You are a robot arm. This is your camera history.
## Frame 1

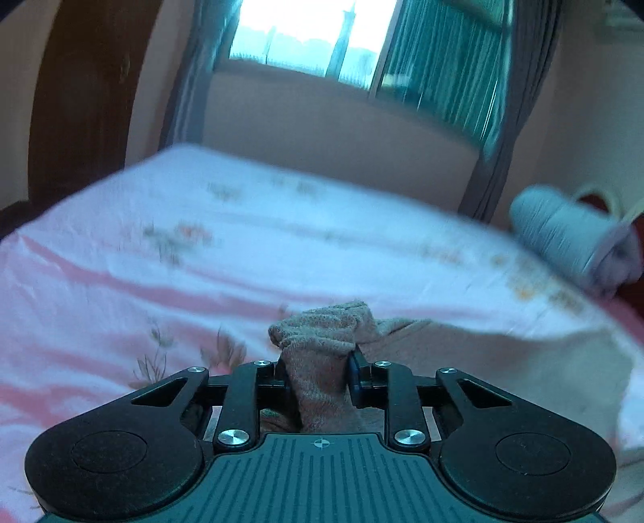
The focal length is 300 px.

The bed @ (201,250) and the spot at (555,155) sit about 2.093 m from each other.
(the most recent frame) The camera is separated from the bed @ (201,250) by 0.304 m.
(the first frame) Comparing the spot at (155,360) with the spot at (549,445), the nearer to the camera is the spot at (549,445).
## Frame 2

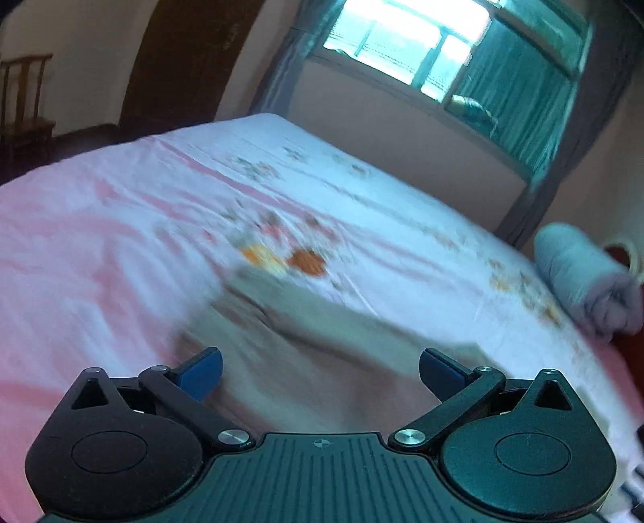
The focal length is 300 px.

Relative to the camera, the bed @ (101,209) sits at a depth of 0.281 m.
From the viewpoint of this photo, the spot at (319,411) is 0.207 m away.
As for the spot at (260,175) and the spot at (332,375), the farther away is the spot at (260,175).
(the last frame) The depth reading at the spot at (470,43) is 1.246 m.
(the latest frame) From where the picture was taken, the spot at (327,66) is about 1.378 m away.
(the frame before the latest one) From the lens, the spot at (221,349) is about 0.194 m away.
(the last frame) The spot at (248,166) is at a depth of 0.577 m.
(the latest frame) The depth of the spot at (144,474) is 0.043 m.
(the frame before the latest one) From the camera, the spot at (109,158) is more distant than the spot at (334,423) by 1.047 m.
